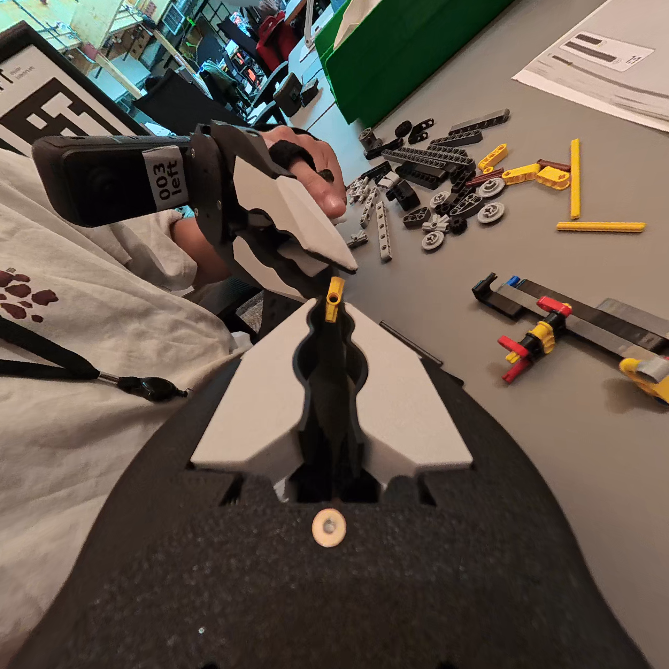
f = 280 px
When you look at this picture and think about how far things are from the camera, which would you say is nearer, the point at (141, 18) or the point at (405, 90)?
The point at (405, 90).
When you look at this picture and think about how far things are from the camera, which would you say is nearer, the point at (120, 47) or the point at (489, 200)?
The point at (489, 200).
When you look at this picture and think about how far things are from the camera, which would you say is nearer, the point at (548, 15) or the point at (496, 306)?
The point at (496, 306).
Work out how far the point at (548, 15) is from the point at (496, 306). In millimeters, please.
344 mm.
